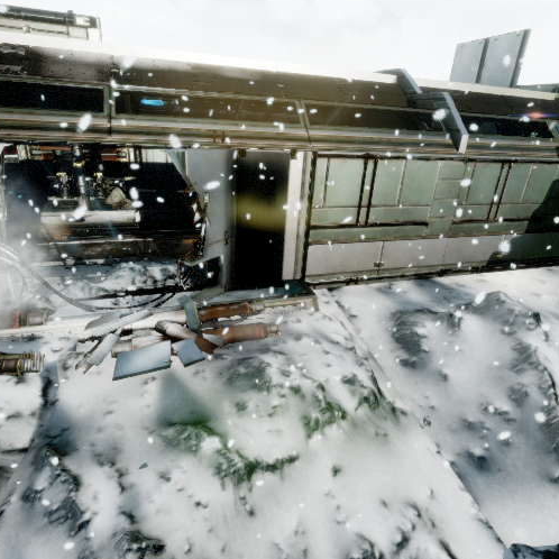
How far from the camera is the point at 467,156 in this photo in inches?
307

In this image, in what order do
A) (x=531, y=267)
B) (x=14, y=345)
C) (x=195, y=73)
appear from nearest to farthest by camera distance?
(x=14, y=345) < (x=195, y=73) < (x=531, y=267)

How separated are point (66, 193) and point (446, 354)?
11968mm

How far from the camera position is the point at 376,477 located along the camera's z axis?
14.5ft

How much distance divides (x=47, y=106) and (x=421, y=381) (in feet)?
41.1

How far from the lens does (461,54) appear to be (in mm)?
16054

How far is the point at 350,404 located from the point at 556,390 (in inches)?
128

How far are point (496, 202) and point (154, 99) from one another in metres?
10.3

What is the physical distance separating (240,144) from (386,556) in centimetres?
615

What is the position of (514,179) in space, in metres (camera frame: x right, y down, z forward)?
(5.56, -2.40, 8.48)

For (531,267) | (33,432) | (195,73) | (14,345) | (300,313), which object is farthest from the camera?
(531,267)

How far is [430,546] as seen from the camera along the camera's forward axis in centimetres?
387

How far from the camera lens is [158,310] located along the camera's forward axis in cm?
631

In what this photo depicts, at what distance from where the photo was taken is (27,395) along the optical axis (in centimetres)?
470

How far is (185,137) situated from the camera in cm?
618

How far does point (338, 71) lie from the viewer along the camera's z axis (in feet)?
30.0

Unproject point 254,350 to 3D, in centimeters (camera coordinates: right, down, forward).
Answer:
(-39, 109, 561)

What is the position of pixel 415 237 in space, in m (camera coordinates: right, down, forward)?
(3.13, -0.99, 8.25)

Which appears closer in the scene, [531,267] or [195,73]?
[195,73]

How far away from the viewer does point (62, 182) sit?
11.3 m

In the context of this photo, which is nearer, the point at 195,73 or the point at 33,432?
the point at 33,432

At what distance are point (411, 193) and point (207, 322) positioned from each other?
507cm

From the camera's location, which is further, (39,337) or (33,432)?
(39,337)
